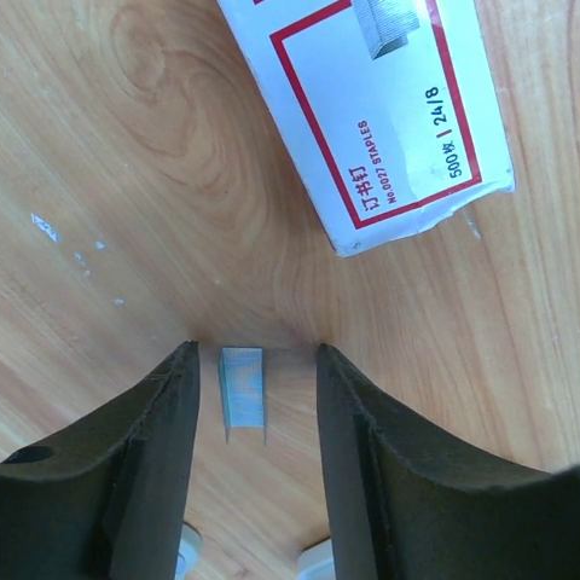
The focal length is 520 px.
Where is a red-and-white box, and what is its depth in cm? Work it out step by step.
Location: (371, 71)
Opposite edges: (282, 134), (481, 41)
Apparent size = √((481 - 282)² + (134 - 41)²) = 220 px
True size ≈ 3.7 cm
Depth = focal length × true size / apparent size = 520 × 3.7 / 220 = 8.7 cm
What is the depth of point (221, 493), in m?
0.198
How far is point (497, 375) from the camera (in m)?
0.152
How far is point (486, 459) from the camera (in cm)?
7.3
